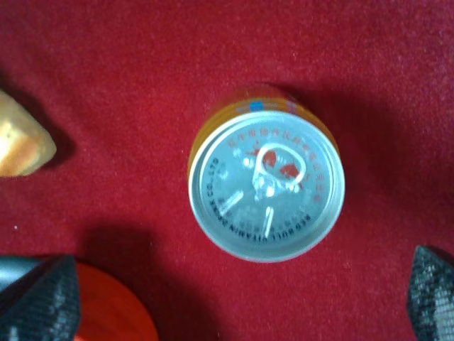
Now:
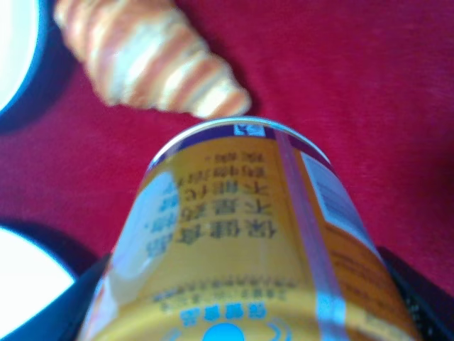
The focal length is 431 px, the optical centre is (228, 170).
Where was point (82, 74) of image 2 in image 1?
out of view
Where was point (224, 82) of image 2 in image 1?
[1, 126]
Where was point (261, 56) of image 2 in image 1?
[55, 82]
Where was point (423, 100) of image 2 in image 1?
hidden
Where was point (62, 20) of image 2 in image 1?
out of view
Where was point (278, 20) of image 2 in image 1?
[68, 34]
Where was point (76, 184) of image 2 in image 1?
out of view
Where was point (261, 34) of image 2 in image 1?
[49, 53]
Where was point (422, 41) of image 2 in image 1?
[251, 48]
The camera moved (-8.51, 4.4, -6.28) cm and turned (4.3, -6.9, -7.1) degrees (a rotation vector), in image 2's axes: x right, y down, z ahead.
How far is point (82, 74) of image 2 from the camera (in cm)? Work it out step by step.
Same point in image 1: out of view, so can't triangulate
Depth ≈ 34.6 cm
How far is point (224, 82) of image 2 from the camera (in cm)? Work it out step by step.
Same point in image 1: (1, 126)
Lens distortion: small
Without the rotation = (1, 126) rotated by (-4.3, 6.9, 7.1) degrees = (69, 137)
Disparity in x = 69 - 224 = -155 px
Pixels from centre = 69 - 228 = -159 px
Depth = (focal length * move right - pixels from centre * move ahead) / disparity = (431 * (-8.51) - (-159) * (-6.28)) / (-155) = (-3667.81 - 998.52) / (-155) = -4666.33 / (-155) = 30.1 cm
